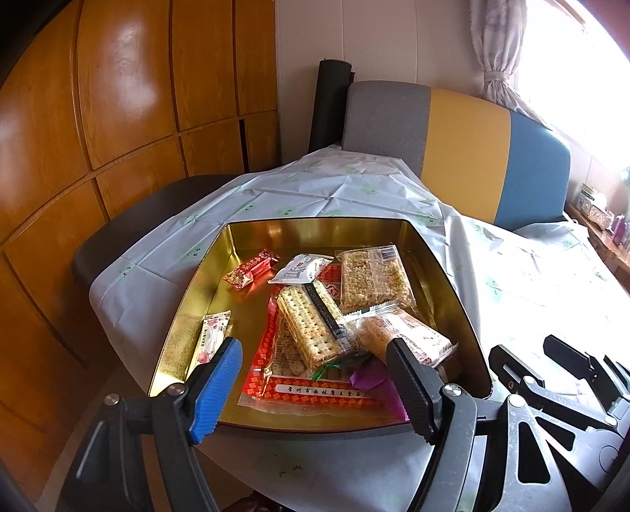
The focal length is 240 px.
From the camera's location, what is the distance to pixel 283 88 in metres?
1.141

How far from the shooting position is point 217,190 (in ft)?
1.978

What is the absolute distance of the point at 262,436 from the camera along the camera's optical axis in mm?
173

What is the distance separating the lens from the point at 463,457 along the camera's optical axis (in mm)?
40

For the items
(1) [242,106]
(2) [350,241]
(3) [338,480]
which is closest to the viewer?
(3) [338,480]

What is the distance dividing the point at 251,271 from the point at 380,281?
0.531 ft

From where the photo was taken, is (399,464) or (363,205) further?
(363,205)

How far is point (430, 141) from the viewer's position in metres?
0.812

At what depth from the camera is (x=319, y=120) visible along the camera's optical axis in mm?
1031

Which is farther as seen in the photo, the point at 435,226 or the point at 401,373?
the point at 435,226

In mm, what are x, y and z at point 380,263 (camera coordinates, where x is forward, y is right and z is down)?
(279, 80, -13)

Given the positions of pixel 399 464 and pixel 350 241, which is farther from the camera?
pixel 350 241

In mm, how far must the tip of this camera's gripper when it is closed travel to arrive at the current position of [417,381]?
67

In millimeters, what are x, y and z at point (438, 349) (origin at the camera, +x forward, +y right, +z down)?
(171, 102, 61)

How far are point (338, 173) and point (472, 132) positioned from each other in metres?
0.655

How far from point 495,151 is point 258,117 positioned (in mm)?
1181

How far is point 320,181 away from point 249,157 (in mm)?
790

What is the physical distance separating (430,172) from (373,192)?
0.543m

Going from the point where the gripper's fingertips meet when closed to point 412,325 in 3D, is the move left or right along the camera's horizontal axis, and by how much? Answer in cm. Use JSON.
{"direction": "right", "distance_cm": 8.7}

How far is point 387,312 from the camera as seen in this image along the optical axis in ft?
0.700

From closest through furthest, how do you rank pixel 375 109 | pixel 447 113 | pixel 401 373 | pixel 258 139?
1. pixel 401 373
2. pixel 447 113
3. pixel 375 109
4. pixel 258 139

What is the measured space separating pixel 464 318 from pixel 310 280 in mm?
170

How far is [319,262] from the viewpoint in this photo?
31.3cm

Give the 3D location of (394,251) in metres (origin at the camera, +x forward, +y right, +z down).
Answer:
(0.289, 0.102, -0.029)

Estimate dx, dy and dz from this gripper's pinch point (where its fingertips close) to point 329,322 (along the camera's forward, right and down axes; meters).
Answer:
(0.085, 0.015, 0.008)

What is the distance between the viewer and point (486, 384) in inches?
5.60

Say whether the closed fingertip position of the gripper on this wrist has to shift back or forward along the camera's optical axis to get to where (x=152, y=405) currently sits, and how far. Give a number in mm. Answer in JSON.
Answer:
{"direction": "back", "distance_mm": 71}
